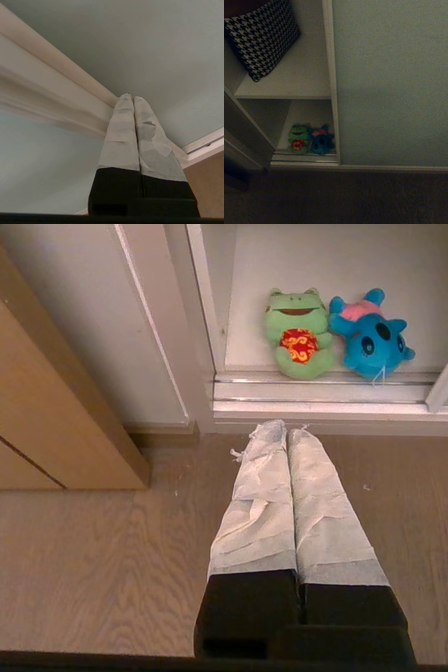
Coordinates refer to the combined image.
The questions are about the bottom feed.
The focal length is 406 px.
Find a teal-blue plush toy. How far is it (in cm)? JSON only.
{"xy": [371, 339], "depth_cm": 69.1}
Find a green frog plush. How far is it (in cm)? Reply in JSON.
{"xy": [299, 335], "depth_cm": 72.8}
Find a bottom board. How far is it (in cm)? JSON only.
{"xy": [344, 268], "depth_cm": 88.9}
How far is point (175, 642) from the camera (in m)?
0.664
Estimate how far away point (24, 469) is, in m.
0.670
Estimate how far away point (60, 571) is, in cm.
72.7
